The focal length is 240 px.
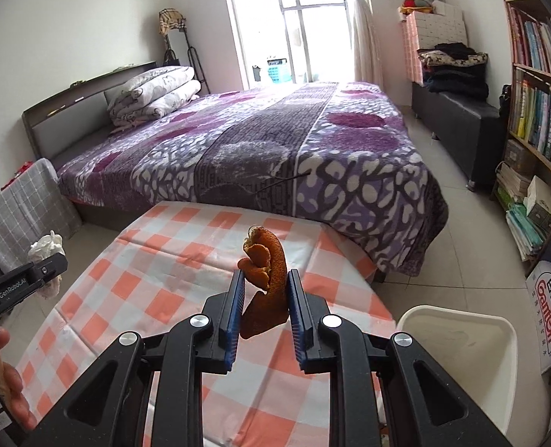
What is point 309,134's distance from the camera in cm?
58.5

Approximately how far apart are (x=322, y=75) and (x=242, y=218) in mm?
2297

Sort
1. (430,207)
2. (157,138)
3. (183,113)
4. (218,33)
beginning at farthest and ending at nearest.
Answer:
1. (218,33)
2. (183,113)
3. (157,138)
4. (430,207)

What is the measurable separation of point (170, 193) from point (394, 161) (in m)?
0.573

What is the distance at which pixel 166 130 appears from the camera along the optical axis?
1010 mm

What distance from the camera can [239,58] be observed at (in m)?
2.079

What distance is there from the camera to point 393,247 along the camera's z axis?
412mm

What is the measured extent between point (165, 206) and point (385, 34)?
2352mm

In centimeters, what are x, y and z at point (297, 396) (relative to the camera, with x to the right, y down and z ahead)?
(2.7, 19.9, 21.7)

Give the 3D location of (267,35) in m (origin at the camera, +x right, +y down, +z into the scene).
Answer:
(-0.070, -2.078, 1.984)

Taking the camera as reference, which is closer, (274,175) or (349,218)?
(349,218)

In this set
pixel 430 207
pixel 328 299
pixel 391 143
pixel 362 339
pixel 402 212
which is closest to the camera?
pixel 362 339

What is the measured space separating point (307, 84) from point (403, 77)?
1.094 metres

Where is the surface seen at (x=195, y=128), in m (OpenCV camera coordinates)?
(-0.329, -0.394, 0.873)

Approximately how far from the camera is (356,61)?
1.708 metres

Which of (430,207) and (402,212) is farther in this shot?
(430,207)

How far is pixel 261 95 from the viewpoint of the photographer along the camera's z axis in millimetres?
1293

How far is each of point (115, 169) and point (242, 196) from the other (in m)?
0.579

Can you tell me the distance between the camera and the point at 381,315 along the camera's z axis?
30.7cm

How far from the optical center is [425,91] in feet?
4.308

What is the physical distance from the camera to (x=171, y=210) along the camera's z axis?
559 millimetres

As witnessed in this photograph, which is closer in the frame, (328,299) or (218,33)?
(328,299)

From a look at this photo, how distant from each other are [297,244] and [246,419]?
0.294 m
